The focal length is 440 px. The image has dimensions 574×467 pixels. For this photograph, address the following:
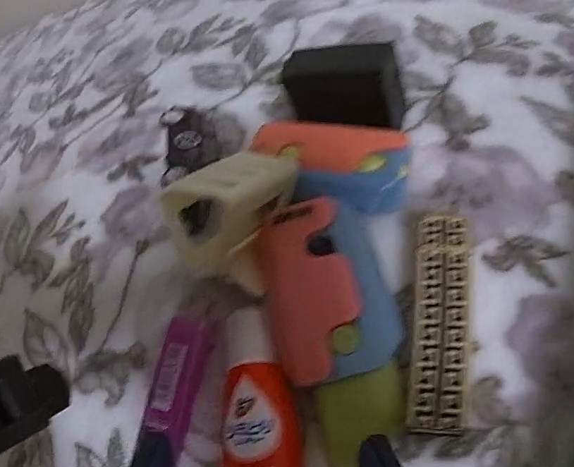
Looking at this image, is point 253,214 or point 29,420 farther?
point 253,214

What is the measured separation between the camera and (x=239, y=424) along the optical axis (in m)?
0.132

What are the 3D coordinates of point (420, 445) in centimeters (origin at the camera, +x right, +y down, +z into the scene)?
(4.6, 6.9, 12.9)

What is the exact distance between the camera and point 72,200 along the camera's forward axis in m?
0.252

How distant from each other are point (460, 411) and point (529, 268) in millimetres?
68

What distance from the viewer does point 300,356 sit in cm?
13.9

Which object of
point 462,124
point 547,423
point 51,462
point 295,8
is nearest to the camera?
point 547,423

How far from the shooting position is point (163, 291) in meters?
0.192

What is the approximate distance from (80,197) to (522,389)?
0.256 metres

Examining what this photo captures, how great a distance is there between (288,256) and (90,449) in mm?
121

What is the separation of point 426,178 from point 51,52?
463mm

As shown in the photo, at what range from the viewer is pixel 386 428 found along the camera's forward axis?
4.95 inches

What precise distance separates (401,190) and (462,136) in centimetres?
5.0

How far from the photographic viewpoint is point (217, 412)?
0.154 meters

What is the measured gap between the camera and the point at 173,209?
0.496 ft

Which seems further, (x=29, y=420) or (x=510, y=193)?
(x=510, y=193)

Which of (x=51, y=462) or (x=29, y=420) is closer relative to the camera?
(x=29, y=420)

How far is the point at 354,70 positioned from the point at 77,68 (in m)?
0.313

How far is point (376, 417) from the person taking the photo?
12.7 cm

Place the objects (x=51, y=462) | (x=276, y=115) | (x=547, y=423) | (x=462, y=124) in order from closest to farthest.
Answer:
(x=547, y=423) < (x=51, y=462) < (x=462, y=124) < (x=276, y=115)

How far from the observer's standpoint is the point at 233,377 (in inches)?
5.65

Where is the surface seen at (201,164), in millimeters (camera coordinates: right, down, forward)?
(-38, -32, 194)

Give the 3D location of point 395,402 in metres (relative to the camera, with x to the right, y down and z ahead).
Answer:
(0.036, 0.053, 0.129)
